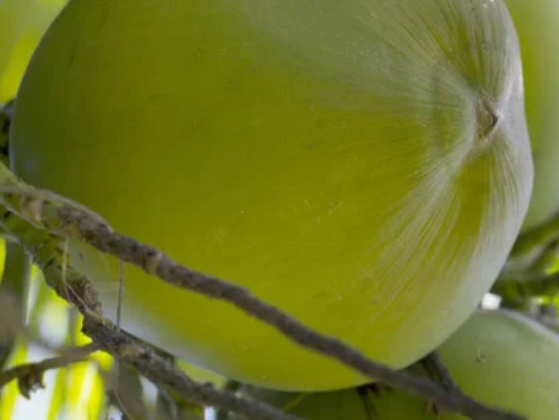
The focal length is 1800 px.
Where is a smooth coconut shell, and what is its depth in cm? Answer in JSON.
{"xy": [287, 129], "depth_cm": 67.8}
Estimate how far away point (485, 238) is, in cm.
73.7
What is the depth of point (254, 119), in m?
0.678
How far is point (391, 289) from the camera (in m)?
0.711
